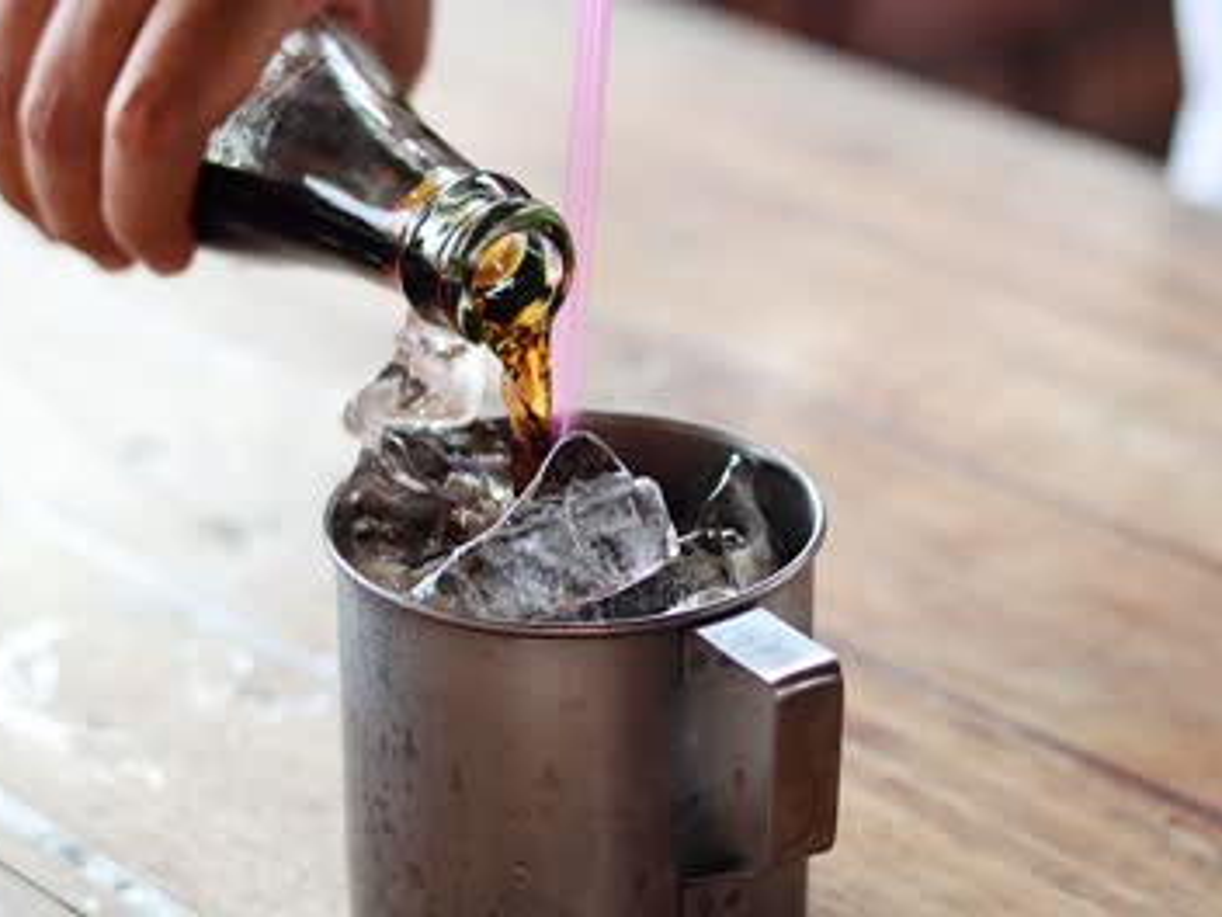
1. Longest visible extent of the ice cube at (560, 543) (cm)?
4.1 centimetres
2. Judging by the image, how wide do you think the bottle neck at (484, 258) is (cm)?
2.8 centimetres
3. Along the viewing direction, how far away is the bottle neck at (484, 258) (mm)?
691 millimetres
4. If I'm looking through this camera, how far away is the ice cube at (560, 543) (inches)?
25.7 inches
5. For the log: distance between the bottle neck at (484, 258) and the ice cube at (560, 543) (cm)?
6.1 centimetres
